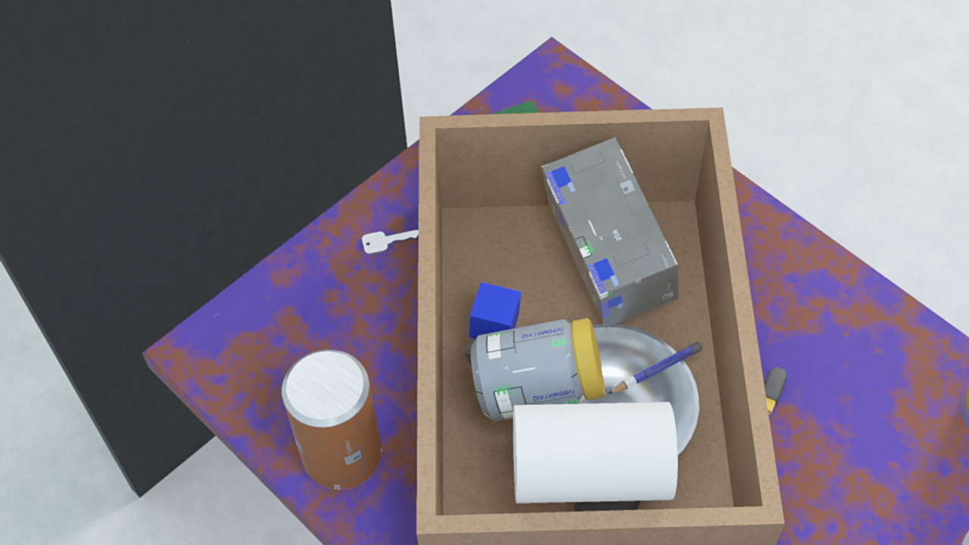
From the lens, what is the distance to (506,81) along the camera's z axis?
1366 mm

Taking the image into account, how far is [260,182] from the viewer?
1.669m

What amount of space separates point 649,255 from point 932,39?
1.439 meters

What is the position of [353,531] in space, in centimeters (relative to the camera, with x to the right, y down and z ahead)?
(-10.5, 20.8, 111.3)

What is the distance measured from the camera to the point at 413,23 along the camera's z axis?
7.850 ft

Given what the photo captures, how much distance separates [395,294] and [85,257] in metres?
0.453

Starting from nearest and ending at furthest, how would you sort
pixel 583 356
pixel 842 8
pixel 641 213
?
pixel 583 356 < pixel 641 213 < pixel 842 8

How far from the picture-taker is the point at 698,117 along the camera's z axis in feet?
3.877

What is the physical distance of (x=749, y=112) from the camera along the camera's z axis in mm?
2268

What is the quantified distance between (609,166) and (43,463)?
1.144 m

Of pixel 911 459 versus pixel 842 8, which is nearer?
pixel 911 459

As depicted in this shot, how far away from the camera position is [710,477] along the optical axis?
3.701 ft

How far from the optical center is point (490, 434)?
45.42 inches

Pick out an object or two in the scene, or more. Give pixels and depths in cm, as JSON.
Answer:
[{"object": "box", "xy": [611, 232], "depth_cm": 111.8}, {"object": "mug", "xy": [594, 452], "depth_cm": 96.0}]

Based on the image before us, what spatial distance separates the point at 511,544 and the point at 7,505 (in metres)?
1.149

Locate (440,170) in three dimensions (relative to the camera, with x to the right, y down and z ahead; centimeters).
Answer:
(-3.9, -9.0, 123.2)

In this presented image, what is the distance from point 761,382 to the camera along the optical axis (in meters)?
1.042

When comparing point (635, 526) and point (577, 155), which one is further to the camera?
point (577, 155)
